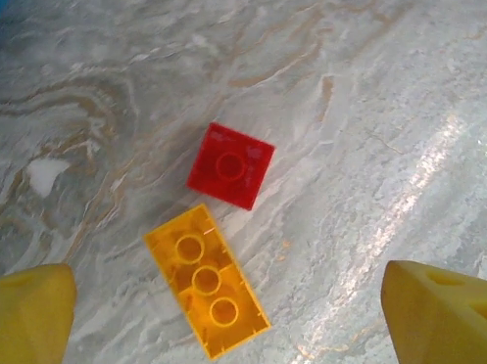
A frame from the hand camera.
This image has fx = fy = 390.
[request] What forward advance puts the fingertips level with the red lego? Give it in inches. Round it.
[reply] About 3 in
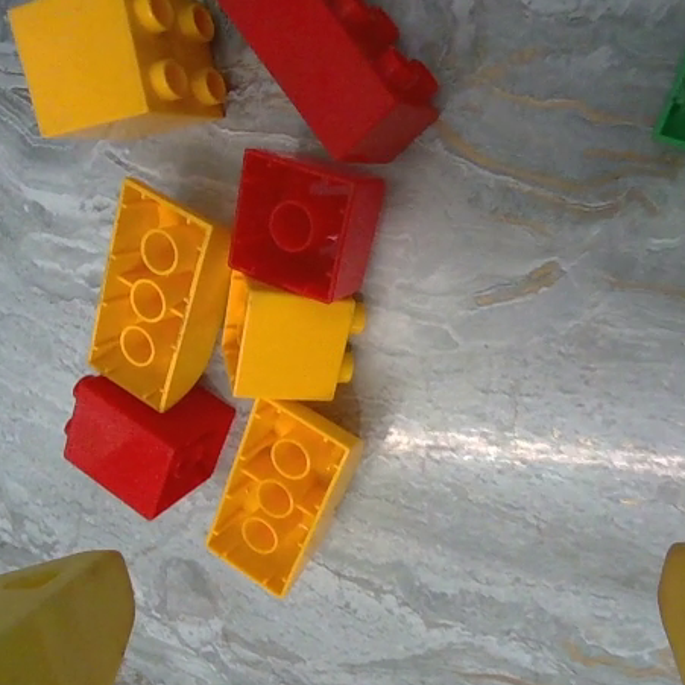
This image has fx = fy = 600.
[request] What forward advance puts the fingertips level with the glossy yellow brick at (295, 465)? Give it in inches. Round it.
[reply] About 3 in
